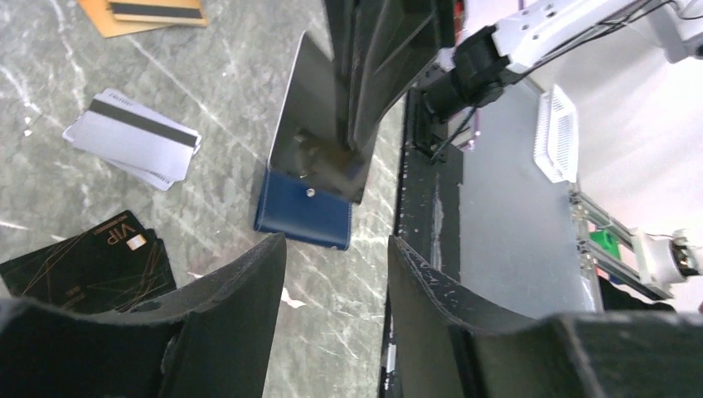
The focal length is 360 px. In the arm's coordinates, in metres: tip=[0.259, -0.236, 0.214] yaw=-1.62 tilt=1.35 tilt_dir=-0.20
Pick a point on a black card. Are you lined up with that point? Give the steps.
Black card: pixel (101, 271)
Where the gripper would land if it went straight down: (213, 301)
Offset right in the picture ≈ -0.086 m
Offset up in the picture ≈ 0.013 m
Picture right, in the arm's axes = (cos(yaw), sin(yaw)) = (cos(-1.62), sin(-1.62)) = (-0.049, -0.999)
Picture up, in the arm's axes = (-sin(yaw), cos(yaw)) = (0.999, -0.049)
Move = offset right × picture right + offset up × picture up = -0.086 × (-0.049, -0.999) + 0.013 × (0.999, -0.049) = (0.017, 0.085) m
New position = tip + move = (0.259, -0.236) + (0.017, 0.085) = (0.276, -0.151) m
Length of the move = √(0.017² + 0.085²) = 0.087 m
Lined up (within 0.02 m)? 0.087 ≥ 0.02, so no
